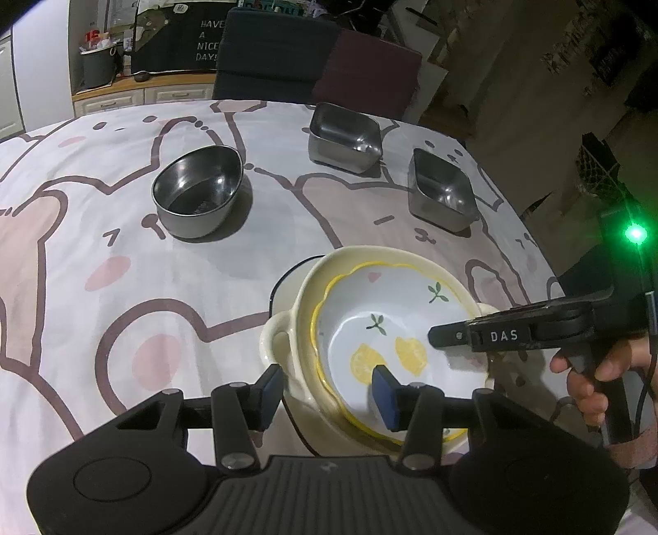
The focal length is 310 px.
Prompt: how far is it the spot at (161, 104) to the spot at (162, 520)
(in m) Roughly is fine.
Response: That's roughly 0.53 metres.

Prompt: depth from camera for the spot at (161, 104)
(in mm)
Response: Roughly 358 millimetres.

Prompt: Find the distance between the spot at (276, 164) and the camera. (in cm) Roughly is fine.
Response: 35 centimetres or so.

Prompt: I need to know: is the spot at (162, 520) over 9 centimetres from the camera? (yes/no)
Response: No

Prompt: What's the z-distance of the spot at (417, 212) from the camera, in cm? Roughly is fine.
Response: 38 centimetres from the camera.

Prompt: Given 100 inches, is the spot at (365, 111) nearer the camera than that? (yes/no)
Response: Yes

